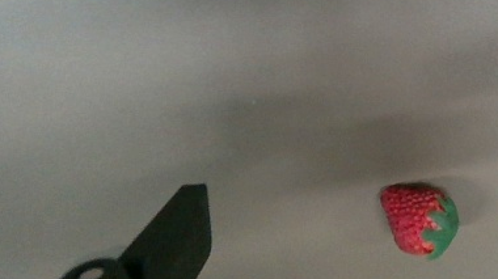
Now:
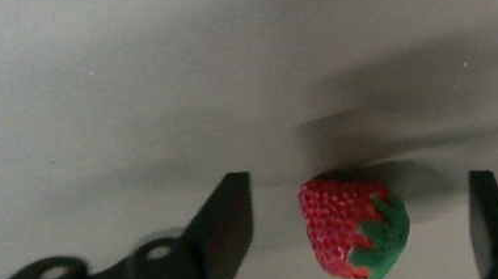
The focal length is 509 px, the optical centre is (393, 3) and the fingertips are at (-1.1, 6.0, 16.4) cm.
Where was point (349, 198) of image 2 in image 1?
[419, 197]
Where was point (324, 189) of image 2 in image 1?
[401, 191]
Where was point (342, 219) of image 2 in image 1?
[416, 210]
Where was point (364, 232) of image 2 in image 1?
[431, 219]
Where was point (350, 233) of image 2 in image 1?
[421, 220]
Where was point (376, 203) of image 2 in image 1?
[438, 200]
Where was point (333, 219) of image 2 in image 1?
[409, 210]
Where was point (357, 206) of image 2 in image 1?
[425, 202]
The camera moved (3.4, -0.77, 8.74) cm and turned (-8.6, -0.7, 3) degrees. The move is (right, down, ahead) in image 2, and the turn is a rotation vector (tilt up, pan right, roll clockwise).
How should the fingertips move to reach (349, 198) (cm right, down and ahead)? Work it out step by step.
In image 1: (419, 197)
Lens distortion: small
Corrected for the turn = (419, 197) rotated by (8.6, 0.7, -3) degrees = (432, 112)
Parallax in y = 112 - 198 = -86 px
Pixels from centre = 112 - 3 = 109 px
Depth = (focal length * move down - pixels from centre * move ahead) / parallax = (509 * (-0.77) - 109 * 8.74) / (-86) = (-391.93 - 952.66) / (-86) = -1344.59 / (-86) = 15.6 cm
Right of the camera = (x - centre x) * depth / focal length = (349 - 393) * 15.6 / 509 = -1.3 cm
Down from the camera = (y - centre y) * depth / focal length = (198 - 3) * 15.6 / 509 = 6.0 cm
Offset = (right, down, depth) - fingertips = (-1.3, 6.0, 15.6) - (-1.1, 6.0, 16.4) = (-0.2, 0.0, -0.8) cm
Is that point where the fingertips would close? yes
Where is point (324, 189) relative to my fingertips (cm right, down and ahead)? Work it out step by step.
In image 1: (401, 191)
Lens distortion: small
Corrected for the turn = (401, 191) rotated by (8.6, 0.7, -3) degrees = (414, 107)
Parallax in x = 414 - 324 = 90 px
Pixels from centre = 414 - 393 = 21 px
Depth = (focal length * move right - pixels from centre * move ahead) / parallax = (509 * 3.4 - 21 * 8.74) / 90 = (1730.6 - 183.54) / 90 = 1547.06 / 90 = 17.2 cm
Right of the camera = (x - centre x) * depth / focal length = (324 - 393) * 17.2 / 509 = -2.3 cm
Down from the camera = (y - centre y) * depth / focal length = (189 - 3) * 17.2 / 509 = 6.3 cm
Offset = (right, down, depth) - fingertips = (-2.3, 6.3, 17.2) - (-1.1, 6.0, 16.4) = (-1.2, 0.3, 0.8) cm
Is that point where the fingertips would close? maybe
